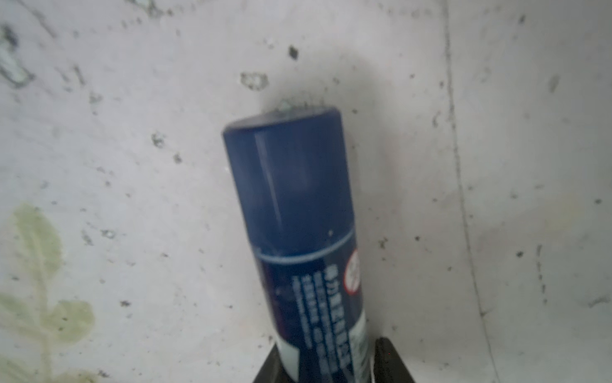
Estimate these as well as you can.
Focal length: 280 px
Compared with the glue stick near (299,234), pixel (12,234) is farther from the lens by 3.8 centimeters.
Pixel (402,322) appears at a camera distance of 9.1 centimeters.
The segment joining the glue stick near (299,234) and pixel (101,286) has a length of 8.2 centimeters.
